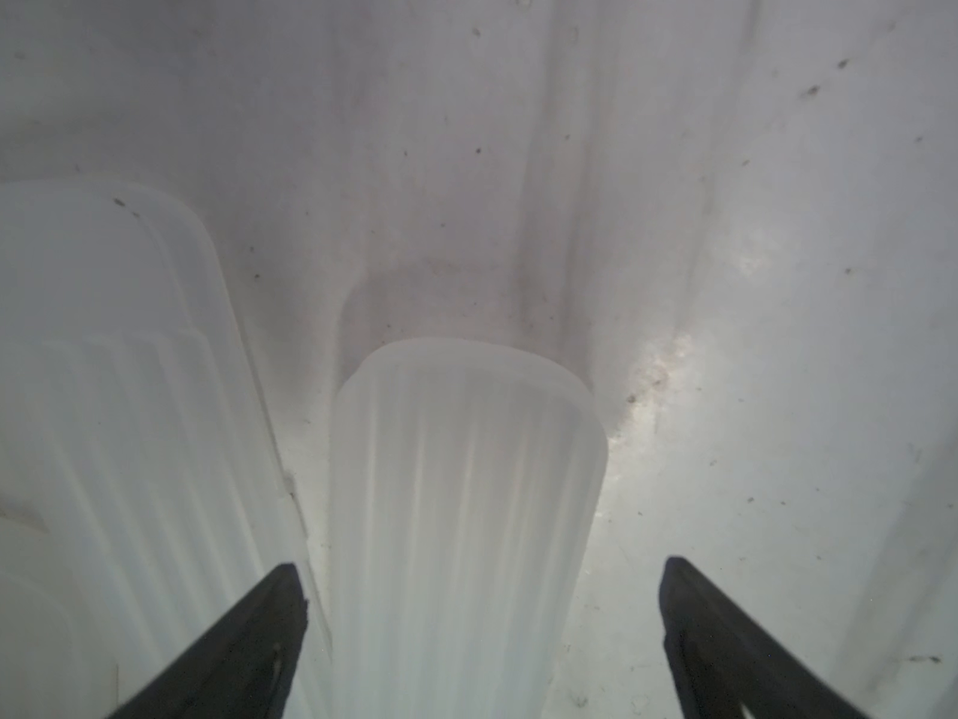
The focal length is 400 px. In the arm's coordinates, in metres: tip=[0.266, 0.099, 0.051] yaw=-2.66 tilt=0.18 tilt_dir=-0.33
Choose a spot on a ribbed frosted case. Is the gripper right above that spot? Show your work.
Ribbed frosted case: pixel (470, 443)
Spot straight below the gripper: (495, 474)
Offset right in the picture ≈ -0.008 m
Offset up in the picture ≈ 0.010 m
Picture right, in the arm's axes = (cos(yaw), sin(yaw)) = (cos(-2.66), sin(-2.66)) = (-0.886, -0.463)
Picture up, in the arm's axes = (-sin(yaw), cos(yaw)) = (0.463, -0.886)
Move = offset right · picture right + offset up · picture up = -0.008 · (-0.886, -0.463) + 0.010 · (0.463, -0.886) = (0.012, -0.005) m
New position = tip + move = (0.266, 0.099) + (0.012, -0.005) = (0.278, 0.094) m
Length of the move = √(0.012² + (-0.005)²) = 0.013 m
Lined up (within 0.02 m)? 0.013 < 0.02, so yes
